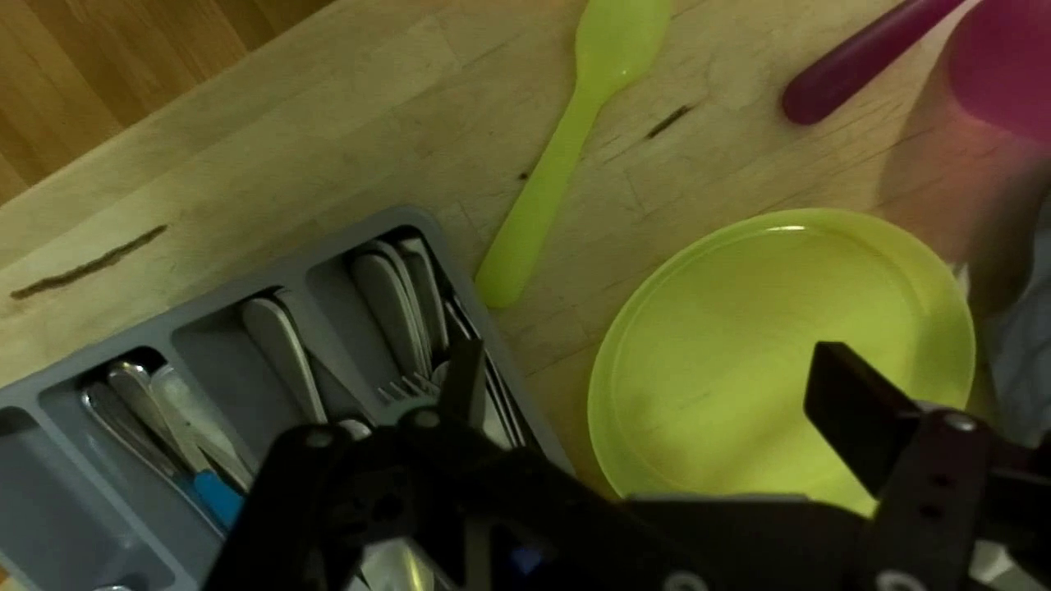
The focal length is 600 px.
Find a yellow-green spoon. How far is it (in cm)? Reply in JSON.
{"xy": [559, 177], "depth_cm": 26.6}
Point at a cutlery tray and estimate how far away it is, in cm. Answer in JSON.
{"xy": [225, 357], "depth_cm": 26.5}
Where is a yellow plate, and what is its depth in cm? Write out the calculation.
Position in the image: (764, 329)
Endpoints: (601, 343), (975, 371)
Apparent size = sqrt((975 - 601)^2 + (371 - 343)^2) = 375 px
True size: about 18.5 cm
Distance = focal length * true size / apparent size = 600 * 18.5 / 375 = 29.6 cm
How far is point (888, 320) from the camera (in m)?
0.298
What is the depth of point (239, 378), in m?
0.268
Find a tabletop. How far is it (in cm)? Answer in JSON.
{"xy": [369, 148], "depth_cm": 25.9}
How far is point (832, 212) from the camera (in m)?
0.278
